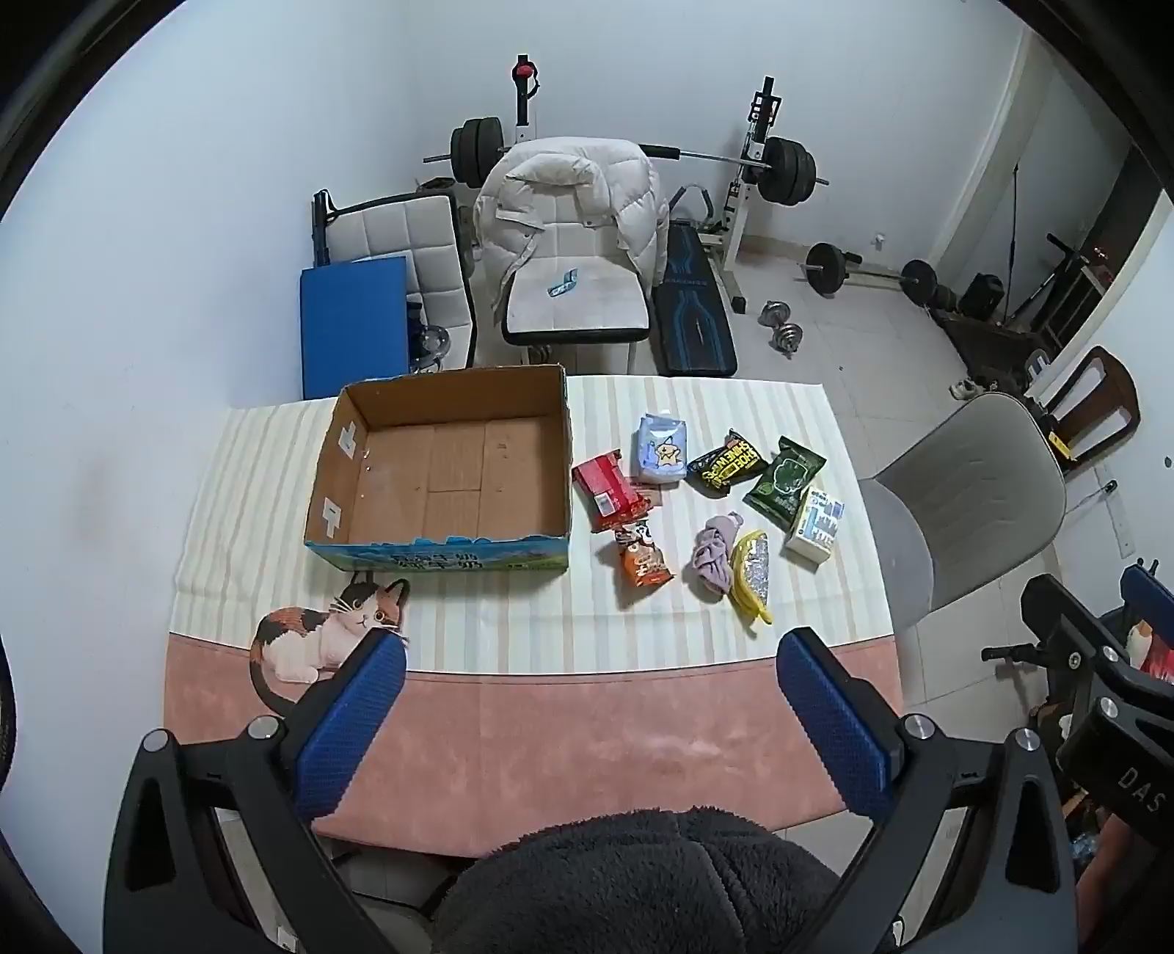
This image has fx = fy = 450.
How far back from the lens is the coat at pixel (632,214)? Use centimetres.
Somewhere near 119.3cm.
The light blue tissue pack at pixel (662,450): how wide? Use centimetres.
7.6cm, roughly.
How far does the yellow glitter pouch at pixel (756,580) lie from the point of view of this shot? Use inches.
The camera is 21.6in from the yellow glitter pouch at pixel (756,580).
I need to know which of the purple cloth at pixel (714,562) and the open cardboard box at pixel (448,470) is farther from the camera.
My answer is the open cardboard box.
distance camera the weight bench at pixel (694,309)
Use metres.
Looks like 1.656m.
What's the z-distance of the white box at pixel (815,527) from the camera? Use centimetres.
That's 57.7cm.
